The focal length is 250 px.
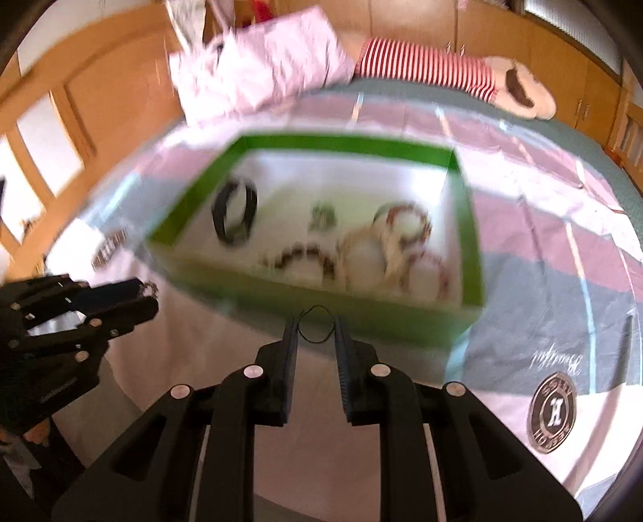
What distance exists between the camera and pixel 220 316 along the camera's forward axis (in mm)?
218

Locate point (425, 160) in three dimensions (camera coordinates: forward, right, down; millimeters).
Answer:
(256, 127, -120)

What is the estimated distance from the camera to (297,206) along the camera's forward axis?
29.5 centimetres

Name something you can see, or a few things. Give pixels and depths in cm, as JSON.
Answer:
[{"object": "box", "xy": [361, 317], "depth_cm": 16.4}, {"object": "pillow", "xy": [256, 60], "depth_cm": 47.3}]

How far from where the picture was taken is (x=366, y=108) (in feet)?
1.605

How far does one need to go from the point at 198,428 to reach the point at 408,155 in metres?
0.304

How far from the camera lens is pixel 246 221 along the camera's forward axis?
27.7cm

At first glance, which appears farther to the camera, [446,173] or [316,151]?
[316,151]

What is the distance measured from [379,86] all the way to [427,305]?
0.776m

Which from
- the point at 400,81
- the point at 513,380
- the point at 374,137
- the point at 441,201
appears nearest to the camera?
the point at 513,380

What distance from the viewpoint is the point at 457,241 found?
7.83 inches

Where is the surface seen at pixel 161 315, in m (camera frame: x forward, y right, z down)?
(0.223, -0.167, 0.057)

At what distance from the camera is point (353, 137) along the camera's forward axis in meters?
0.263

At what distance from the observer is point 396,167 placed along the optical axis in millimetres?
275

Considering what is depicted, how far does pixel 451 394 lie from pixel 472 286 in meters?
0.109

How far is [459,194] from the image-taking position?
0.684 feet

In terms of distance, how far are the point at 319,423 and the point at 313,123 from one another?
0.504 m

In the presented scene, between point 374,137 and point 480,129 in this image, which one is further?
point 480,129
